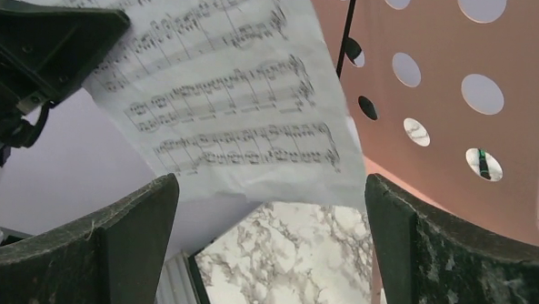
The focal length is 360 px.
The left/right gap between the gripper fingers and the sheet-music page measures 1.6 inches left.
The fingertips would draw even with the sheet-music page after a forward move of 4.3 inches.
